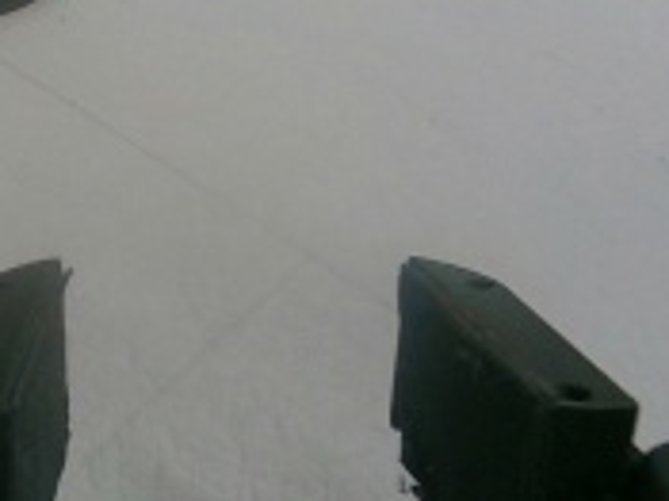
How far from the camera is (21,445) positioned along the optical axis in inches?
2.83

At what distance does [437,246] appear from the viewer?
0.192m

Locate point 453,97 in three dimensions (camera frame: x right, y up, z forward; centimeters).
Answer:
(3.0, 4.0, 23.2)

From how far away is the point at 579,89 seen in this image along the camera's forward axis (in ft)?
0.790

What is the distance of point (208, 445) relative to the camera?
0.149 metres

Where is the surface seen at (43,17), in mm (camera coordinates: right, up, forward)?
(-84, 68, 231)

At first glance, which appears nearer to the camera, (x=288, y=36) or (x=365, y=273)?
(x=365, y=273)

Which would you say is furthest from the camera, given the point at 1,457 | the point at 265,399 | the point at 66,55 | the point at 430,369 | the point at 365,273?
the point at 66,55

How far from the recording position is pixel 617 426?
0.073 m

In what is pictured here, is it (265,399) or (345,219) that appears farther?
(345,219)

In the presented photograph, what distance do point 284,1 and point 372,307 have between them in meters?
0.117

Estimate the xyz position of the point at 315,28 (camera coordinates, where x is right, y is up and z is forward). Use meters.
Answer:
(-0.006, 0.064, 0.245)

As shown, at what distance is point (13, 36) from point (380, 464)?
156mm

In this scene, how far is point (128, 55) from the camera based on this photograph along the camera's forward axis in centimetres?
22.5

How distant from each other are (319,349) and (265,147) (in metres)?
0.061

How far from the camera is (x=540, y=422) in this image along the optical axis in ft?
0.239

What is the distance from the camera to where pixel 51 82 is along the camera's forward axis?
0.697 ft

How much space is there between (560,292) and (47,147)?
0.397 feet

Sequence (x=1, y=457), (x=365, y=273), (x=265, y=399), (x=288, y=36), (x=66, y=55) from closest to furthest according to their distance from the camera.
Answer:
(x=1, y=457) < (x=265, y=399) < (x=365, y=273) < (x=66, y=55) < (x=288, y=36)

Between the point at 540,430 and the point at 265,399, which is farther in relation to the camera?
the point at 265,399

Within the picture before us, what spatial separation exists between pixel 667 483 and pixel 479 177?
0.146 meters

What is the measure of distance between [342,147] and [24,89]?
0.274ft

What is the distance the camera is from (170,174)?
0.195 meters
